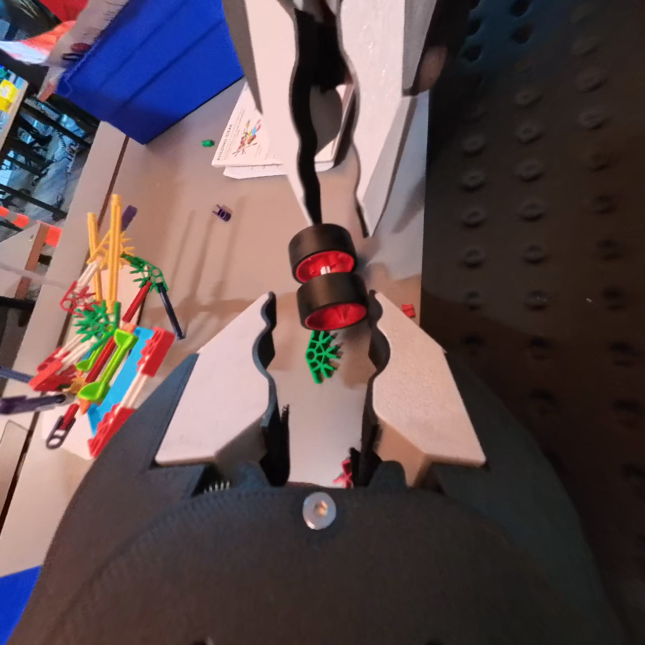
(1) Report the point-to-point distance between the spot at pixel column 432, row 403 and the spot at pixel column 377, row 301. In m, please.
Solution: 0.057 metres
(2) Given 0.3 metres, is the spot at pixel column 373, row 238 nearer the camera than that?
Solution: yes
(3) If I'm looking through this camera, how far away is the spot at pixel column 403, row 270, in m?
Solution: 0.172 metres
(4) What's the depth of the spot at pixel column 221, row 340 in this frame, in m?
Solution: 0.098 metres
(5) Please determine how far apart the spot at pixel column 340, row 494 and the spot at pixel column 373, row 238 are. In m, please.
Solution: 0.167 metres
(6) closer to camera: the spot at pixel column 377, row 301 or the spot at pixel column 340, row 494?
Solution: the spot at pixel column 340, row 494
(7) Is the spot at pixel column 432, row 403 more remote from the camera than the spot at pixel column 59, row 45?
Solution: no
